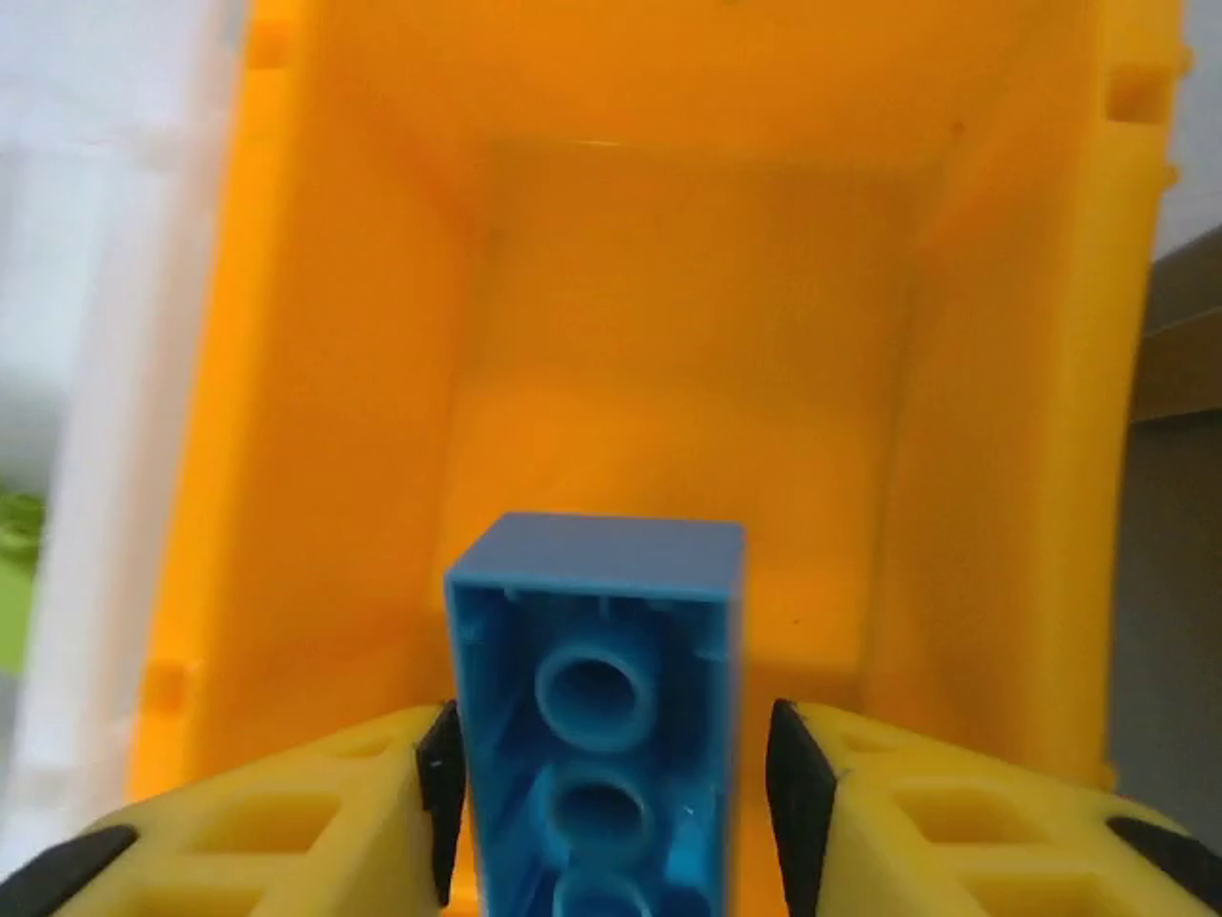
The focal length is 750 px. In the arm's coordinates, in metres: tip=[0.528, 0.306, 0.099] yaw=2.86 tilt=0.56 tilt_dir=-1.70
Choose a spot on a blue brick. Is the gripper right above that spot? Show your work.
Blue brick: at (596, 707)
Going straight down, the gripper lands at: (614, 744)
Offset right in the picture ≈ -0.002 m
Offset up in the picture ≈ 0.005 m
Picture right, in the arm's axes = (cos(yaw), sin(yaw)) = (cos(2.86), sin(2.86)) = (-0.961, 0.278)
Picture up, in the arm's axes = (-sin(yaw), cos(yaw)) = (-0.278, -0.961)
Move = offset right · picture right + offset up · picture up = -0.002 · (-0.961, 0.278) + 0.005 · (-0.278, -0.961) = (0.001, -0.005) m
Goal = tip + move = (0.528, 0.306) + (0.001, -0.005) = (0.529, 0.301) m
Distance to move = √(0.001² + (-0.005)²) = 0.005 m
Lined up (within 0.02 m)? 0.005 < 0.02, so yes
